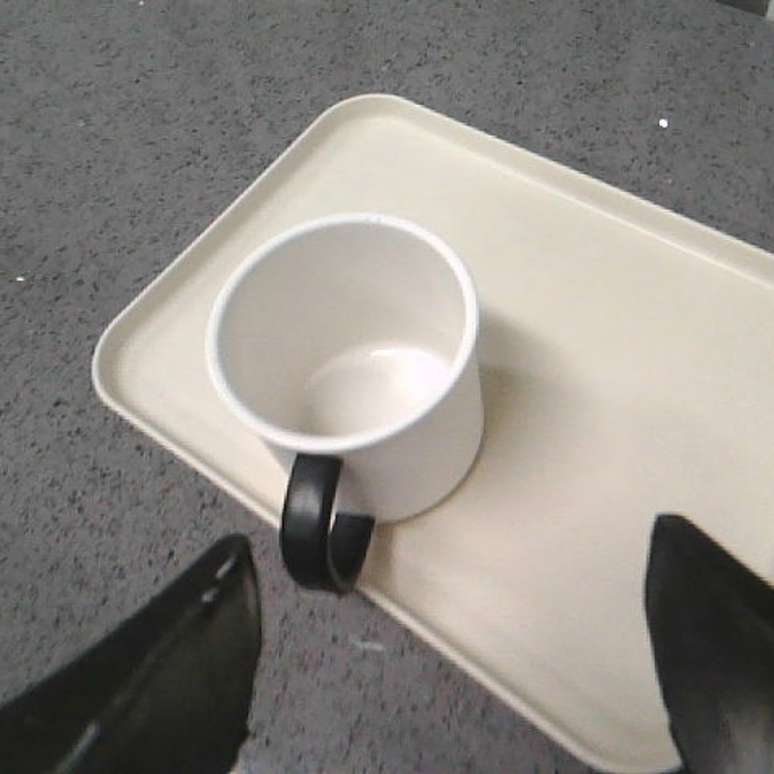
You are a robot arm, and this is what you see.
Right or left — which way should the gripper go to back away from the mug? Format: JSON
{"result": "right"}

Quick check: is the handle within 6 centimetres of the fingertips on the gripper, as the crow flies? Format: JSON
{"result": false}

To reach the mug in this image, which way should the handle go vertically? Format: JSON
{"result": "up"}

